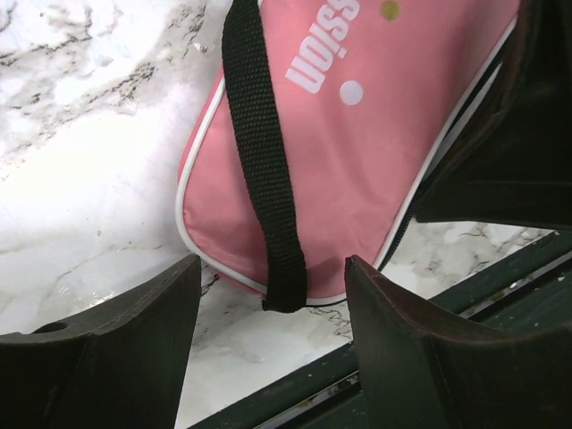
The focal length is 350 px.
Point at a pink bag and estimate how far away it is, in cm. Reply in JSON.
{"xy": [334, 105], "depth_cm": 14.5}
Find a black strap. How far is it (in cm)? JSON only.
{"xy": [245, 60], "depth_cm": 13.8}
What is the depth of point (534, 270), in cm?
24.0
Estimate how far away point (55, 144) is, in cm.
14.8
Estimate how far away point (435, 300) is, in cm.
21.8
